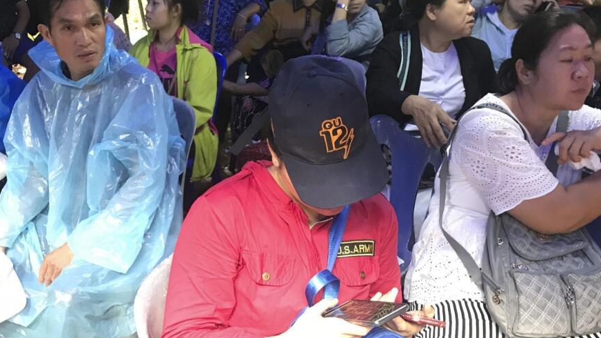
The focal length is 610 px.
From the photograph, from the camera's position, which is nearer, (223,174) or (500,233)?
(500,233)

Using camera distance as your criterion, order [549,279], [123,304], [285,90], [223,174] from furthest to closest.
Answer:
[223,174] → [123,304] → [549,279] → [285,90]

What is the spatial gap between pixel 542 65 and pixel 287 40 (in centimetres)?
271

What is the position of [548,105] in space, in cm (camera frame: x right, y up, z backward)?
(80, 20, -196)

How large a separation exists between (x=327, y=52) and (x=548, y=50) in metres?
2.16

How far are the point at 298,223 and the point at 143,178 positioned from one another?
94 cm

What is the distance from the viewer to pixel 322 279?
134cm

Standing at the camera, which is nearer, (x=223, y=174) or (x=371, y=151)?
(x=371, y=151)

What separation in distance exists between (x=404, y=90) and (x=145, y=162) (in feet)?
4.13

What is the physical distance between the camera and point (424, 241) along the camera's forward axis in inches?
80.9

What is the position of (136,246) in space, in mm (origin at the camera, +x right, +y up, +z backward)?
(-588, -279, -2167)

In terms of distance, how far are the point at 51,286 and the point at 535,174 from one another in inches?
64.9

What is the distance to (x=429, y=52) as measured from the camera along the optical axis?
9.46 ft

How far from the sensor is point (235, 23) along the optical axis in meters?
4.69

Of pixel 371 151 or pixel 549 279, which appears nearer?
pixel 371 151

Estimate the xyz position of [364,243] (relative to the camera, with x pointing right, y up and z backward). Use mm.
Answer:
(167, -194, -1564)

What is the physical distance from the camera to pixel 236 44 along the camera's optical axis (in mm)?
4549

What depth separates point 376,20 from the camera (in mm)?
4106

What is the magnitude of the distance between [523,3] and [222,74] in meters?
1.90

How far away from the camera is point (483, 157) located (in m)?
1.87

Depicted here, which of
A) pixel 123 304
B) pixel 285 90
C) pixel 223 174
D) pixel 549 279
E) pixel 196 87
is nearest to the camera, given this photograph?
pixel 285 90

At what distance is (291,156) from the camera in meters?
1.41

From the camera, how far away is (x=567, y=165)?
201 cm
